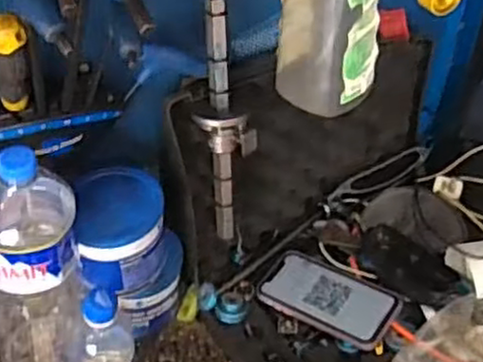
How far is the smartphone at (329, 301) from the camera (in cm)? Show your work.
Opposite edges: (272, 273), (387, 327)
Physical size parallel to the image plane: about 14.3 cm
Apparent size = sqrt((387 - 272)^2 + (327 - 273)^2) = 127 px
Focal length: about 700 px
Depth = focal length * physical size / apparent size = 700 * 14.3 / 127 = 78.8 cm
